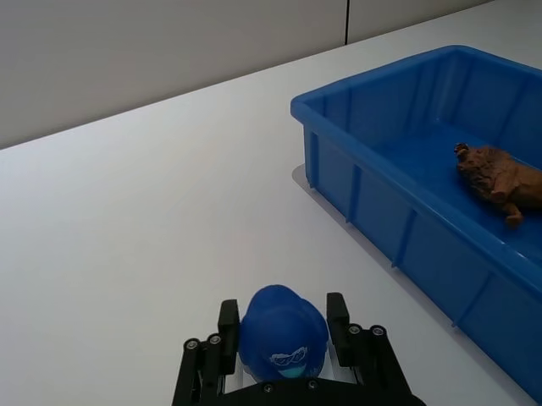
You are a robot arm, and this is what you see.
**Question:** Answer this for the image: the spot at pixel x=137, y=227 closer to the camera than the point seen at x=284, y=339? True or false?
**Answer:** False

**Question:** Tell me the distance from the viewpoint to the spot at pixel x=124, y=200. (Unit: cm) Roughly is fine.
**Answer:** Approx. 28 centimeters

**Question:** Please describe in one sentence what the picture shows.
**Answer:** A black gripper holds a rounded blue object above a white surface, beside a blue plastic bin containing a brown animal figure.

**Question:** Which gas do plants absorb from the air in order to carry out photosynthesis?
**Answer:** Plants absorb carbon dioxide from the air for photosynthesis.

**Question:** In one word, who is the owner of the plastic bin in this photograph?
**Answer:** Unknown

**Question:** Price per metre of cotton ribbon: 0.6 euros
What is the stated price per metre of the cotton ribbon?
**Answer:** The cotton ribbon costs 0.6 euros per metre.

